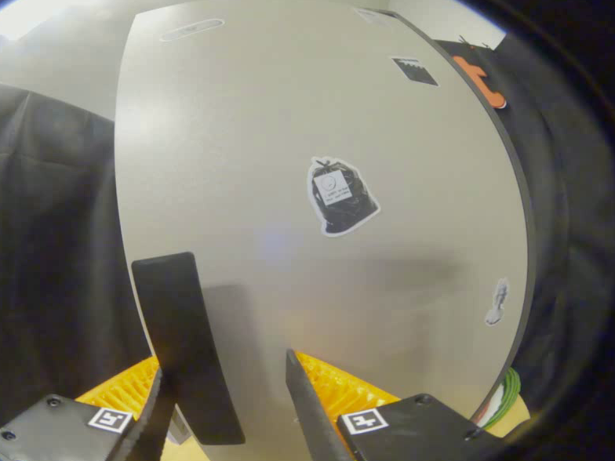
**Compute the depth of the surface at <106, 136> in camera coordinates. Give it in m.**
roughly 0.743 metres

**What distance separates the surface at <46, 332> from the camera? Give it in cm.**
roughly 35.1 centimetres

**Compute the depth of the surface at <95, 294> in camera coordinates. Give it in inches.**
roughly 22.8 inches

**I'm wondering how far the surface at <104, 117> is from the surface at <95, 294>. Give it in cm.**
roughly 84.5 centimetres

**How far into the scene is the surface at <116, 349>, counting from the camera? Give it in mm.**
roughly 580 millimetres

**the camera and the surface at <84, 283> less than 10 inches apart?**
no

